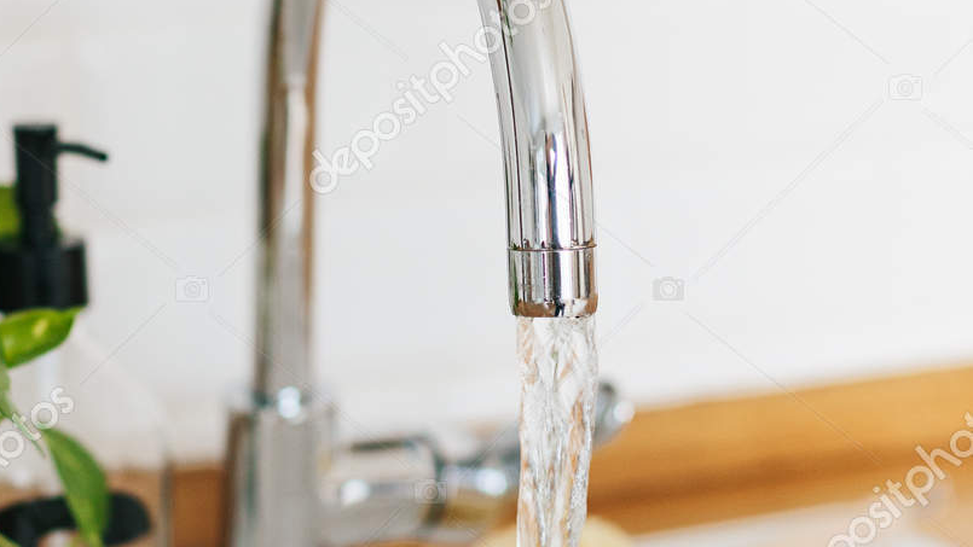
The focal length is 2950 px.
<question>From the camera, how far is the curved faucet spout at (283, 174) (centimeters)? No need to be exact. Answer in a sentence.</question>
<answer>The distance between the lens and the curved faucet spout at (283, 174) is 92 centimeters.</answer>
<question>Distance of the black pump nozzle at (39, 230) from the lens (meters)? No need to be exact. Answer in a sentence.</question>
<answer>The distance from the camera to the black pump nozzle at (39, 230) is 0.89 meters.</answer>
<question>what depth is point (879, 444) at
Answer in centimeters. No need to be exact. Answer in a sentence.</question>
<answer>Relative to the camera, point (879, 444) sits at a depth of 112 centimeters.</answer>
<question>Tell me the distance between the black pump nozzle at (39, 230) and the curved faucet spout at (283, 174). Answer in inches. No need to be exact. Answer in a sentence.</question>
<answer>From the black pump nozzle at (39, 230) to the curved faucet spout at (283, 174) it is 3 inches.</answer>
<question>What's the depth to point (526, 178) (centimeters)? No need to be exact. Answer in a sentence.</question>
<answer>Point (526, 178) appears at a camera distance of 76 centimeters.</answer>
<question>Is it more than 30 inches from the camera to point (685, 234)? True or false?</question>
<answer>true</answer>
